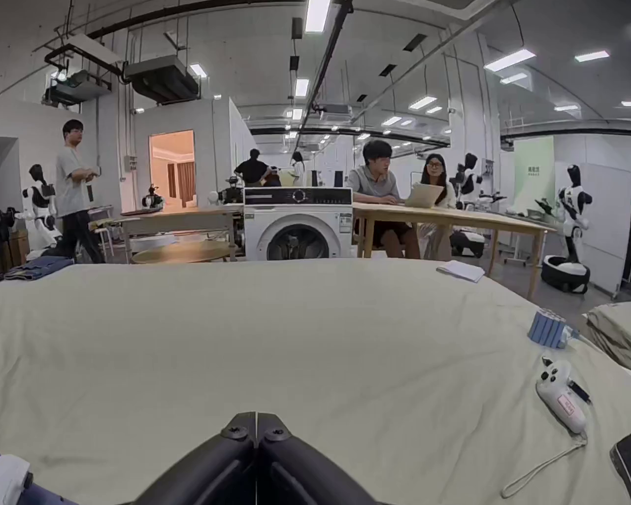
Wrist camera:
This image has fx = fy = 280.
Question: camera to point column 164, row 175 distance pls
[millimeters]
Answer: 6054mm

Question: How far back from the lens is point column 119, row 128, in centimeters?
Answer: 475.6cm

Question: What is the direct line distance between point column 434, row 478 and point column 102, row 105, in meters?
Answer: 7.251m

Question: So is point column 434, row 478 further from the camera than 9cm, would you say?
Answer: yes

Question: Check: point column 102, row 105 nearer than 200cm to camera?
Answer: no

